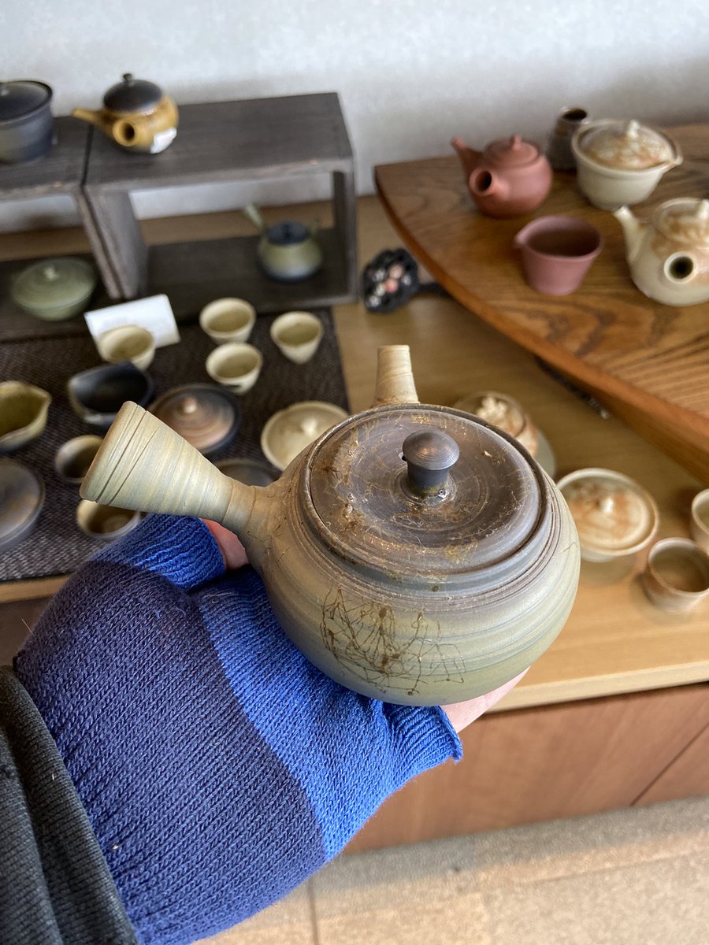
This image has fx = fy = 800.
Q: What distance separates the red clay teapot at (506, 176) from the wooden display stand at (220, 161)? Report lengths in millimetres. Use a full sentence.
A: The distance from the red clay teapot at (506, 176) to the wooden display stand at (220, 161) is 325 millimetres.
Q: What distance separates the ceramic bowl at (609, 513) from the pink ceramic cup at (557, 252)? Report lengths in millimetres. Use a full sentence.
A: The distance from the ceramic bowl at (609, 513) to the pink ceramic cup at (557, 252) is 306 millimetres.
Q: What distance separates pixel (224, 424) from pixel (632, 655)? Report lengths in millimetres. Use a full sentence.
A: The distance from pixel (224, 424) to pixel (632, 655) is 500 millimetres.
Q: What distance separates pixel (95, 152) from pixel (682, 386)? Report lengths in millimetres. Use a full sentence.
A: The distance from pixel (95, 152) to pixel (682, 386) is 706 millimetres.
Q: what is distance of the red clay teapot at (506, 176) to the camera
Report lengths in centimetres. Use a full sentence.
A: In camera coordinates, the red clay teapot at (506, 176) has a depth of 90.7 centimetres.
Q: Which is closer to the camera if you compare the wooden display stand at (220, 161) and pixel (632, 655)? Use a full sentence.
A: Between the wooden display stand at (220, 161) and pixel (632, 655), the one closer to the camera is pixel (632, 655).
